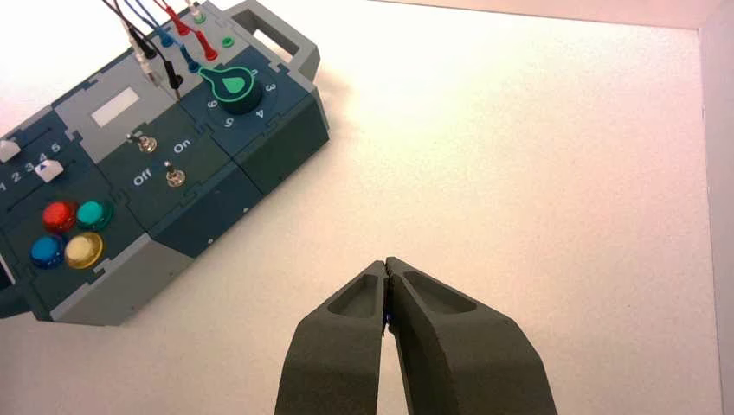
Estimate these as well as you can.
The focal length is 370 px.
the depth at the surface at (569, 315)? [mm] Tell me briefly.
Roughly 345 mm.
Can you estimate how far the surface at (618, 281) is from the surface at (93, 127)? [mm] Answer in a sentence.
My estimate is 545 mm.
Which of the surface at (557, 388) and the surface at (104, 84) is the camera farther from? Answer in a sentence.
It's the surface at (104, 84).
